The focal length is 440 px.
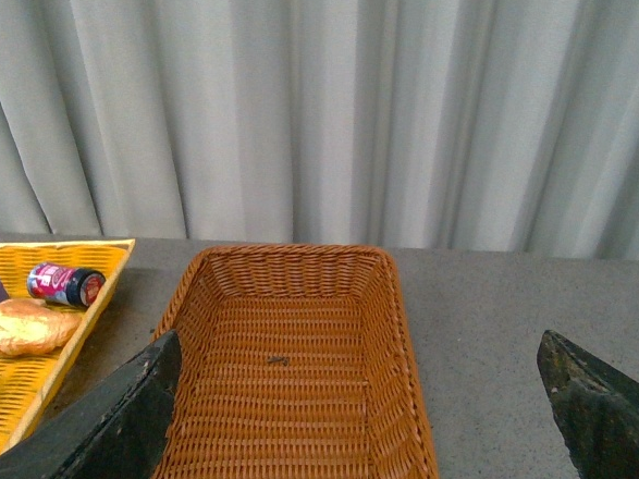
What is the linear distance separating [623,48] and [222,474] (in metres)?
0.655

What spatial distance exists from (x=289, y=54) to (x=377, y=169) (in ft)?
0.670

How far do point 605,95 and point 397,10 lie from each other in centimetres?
29.7

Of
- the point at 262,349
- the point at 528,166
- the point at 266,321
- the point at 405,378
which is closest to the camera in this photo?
the point at 405,378

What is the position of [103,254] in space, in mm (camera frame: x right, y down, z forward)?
(-282, 19, 562)

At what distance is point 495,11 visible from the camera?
0.547 m

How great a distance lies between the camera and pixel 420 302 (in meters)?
0.566

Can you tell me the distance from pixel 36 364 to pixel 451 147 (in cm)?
58.2

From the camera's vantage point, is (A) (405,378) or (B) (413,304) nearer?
(A) (405,378)

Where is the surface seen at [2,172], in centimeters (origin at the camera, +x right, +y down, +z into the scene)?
(-47.9, -10.1, 64.6)

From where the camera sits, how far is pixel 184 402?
399 millimetres

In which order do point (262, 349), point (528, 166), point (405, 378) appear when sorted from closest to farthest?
point (405, 378) → point (262, 349) → point (528, 166)

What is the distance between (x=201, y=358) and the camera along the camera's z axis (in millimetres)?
452

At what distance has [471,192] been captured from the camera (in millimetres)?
674

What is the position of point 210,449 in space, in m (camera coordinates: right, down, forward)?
(-0.092, 0.178, 0.362)

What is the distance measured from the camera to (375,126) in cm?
61.3

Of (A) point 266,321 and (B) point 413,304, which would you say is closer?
(A) point 266,321

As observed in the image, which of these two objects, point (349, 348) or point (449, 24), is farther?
point (449, 24)

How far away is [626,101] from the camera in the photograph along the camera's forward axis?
0.554 m

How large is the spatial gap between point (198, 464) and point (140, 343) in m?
0.190

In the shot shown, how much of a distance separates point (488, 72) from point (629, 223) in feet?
1.067

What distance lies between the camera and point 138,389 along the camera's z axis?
3.06 inches

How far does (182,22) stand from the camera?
0.546 m
